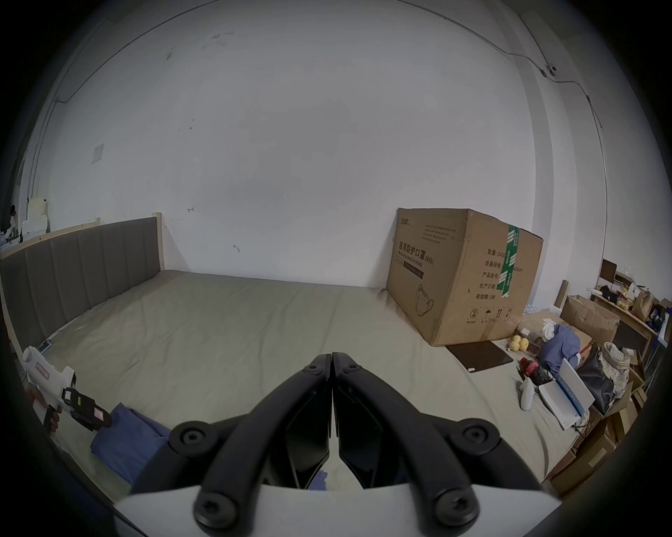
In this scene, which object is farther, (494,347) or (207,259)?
(207,259)

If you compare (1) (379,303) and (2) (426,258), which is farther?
(1) (379,303)

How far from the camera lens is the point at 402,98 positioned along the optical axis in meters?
0.879

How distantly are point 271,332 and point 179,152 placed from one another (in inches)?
48.16

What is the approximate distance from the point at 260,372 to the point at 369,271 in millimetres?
863

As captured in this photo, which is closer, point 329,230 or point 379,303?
point 379,303

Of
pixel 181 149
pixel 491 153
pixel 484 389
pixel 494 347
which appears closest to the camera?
pixel 484 389

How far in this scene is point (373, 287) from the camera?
119.8cm

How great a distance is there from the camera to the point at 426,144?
976 mm

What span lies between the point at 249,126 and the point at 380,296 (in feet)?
3.979

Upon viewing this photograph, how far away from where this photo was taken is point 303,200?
1021 millimetres

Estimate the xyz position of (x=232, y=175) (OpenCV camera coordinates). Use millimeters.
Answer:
(-579, -522, 937)

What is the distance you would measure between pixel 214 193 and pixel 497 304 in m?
1.488

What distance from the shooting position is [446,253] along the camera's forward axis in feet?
2.033

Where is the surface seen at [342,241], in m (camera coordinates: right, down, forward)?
(0.036, -0.156, 1.103)

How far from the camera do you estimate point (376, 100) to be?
880 mm

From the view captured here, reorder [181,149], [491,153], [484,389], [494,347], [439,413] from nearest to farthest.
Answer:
[439,413] < [484,389] < [494,347] < [181,149] < [491,153]

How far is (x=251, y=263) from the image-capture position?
3.564 ft

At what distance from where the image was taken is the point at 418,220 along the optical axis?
0.844 meters

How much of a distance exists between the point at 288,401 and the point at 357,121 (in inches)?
48.58

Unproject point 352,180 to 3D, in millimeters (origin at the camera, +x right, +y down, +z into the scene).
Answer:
(88, -484, 1013)

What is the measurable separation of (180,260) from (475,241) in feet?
5.013

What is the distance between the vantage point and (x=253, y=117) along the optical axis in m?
0.851
